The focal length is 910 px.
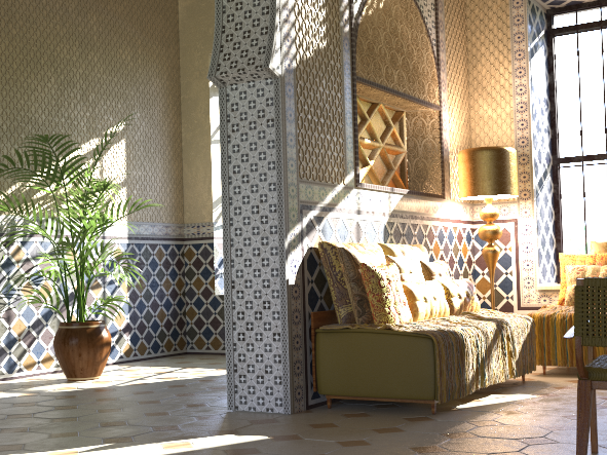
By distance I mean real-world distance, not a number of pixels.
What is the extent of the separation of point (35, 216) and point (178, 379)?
2816 millimetres

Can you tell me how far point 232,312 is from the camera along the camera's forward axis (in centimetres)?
860

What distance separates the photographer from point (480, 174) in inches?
450

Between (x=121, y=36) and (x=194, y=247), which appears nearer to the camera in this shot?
(x=121, y=36)

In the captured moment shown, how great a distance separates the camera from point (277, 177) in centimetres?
836

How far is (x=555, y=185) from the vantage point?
13.1 m

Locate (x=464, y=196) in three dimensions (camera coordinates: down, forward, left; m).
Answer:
(-0.39, 11.60, -2.04)

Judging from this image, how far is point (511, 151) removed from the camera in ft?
37.8

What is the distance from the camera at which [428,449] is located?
21.3 feet

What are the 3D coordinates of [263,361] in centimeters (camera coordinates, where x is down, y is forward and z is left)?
(124, 841, 37)

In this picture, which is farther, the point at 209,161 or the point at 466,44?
the point at 209,161

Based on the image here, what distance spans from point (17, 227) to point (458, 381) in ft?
22.0

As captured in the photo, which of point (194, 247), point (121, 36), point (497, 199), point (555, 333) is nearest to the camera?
point (555, 333)

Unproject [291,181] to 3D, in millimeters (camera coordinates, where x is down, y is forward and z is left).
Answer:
(-431, 8511, 116)

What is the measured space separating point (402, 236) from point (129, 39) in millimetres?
6214

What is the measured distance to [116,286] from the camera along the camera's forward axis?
1376 cm

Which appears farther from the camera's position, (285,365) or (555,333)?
(555,333)

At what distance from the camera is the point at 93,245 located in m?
11.5

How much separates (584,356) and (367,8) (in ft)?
15.3

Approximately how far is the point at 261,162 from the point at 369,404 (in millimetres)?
2550

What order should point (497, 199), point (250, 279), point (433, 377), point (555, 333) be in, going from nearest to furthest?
point (433, 377) → point (250, 279) → point (555, 333) → point (497, 199)

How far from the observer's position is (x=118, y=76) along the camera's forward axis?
14.1 meters

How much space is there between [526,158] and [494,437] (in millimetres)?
6158
